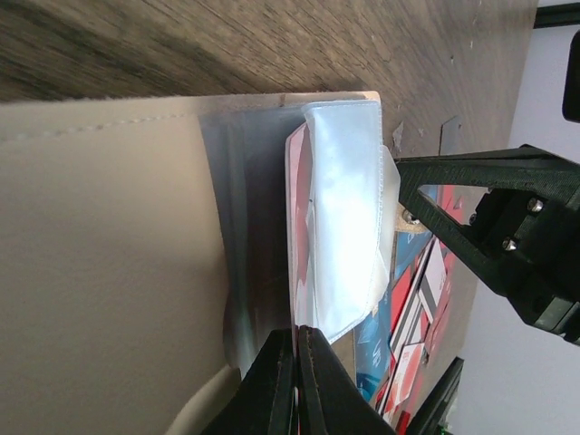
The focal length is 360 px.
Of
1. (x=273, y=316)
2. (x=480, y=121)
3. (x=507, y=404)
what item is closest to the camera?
(x=273, y=316)

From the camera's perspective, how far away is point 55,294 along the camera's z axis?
64 millimetres

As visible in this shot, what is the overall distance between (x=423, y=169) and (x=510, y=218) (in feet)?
0.15

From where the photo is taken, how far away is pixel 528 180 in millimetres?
151

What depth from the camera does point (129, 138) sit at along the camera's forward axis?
0.07m

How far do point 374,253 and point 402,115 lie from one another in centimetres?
8.6

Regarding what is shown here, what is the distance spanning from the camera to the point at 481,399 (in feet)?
2.40

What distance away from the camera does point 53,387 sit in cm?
6.7

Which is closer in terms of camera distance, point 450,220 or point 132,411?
point 132,411

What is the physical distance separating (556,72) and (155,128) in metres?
0.90

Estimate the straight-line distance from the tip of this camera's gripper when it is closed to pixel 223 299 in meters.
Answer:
0.03

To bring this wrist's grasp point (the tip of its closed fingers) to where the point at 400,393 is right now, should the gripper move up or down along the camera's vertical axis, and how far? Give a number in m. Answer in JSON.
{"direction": "down", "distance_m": 0.115}

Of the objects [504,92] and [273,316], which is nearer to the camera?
[273,316]

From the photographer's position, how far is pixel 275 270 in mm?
121

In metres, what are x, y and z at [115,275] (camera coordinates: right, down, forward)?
(-0.037, 0.011, 0.073)

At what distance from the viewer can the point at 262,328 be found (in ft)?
0.39

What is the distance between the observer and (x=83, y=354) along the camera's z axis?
0.231 feet

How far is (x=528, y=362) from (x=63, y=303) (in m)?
0.85

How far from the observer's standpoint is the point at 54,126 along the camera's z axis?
0.194 ft

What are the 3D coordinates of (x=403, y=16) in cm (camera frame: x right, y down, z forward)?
(5.3, -9.9, 17.0)

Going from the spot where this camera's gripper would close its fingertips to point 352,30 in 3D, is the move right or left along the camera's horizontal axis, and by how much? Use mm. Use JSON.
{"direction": "right", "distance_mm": 22}

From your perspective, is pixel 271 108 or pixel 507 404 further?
pixel 507 404

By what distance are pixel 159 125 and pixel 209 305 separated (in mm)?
49

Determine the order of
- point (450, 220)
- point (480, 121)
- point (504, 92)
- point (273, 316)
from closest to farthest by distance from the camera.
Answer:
1. point (273, 316)
2. point (450, 220)
3. point (480, 121)
4. point (504, 92)

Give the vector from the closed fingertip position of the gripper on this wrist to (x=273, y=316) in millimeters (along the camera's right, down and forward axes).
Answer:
(-8, -1, 28)

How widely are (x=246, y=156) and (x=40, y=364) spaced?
0.212ft

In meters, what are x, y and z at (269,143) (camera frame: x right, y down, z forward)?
(-0.007, -0.023, 0.105)
